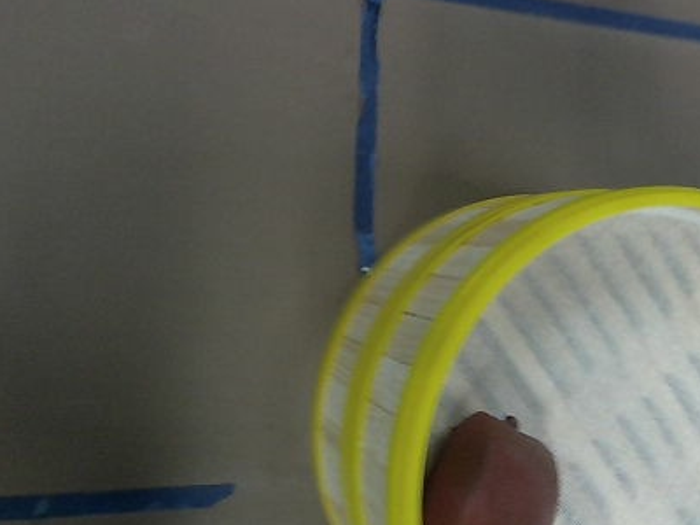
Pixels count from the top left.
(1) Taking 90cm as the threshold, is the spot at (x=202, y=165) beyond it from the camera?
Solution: No.
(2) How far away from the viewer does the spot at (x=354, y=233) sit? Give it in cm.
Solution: 40.1cm.
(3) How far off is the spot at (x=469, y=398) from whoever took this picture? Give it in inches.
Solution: 13.9in.
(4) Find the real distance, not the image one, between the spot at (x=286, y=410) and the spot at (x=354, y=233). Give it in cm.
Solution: 9.2cm.
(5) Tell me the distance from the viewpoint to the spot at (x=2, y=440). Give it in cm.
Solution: 37.0cm.
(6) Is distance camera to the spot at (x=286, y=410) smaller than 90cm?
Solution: Yes.
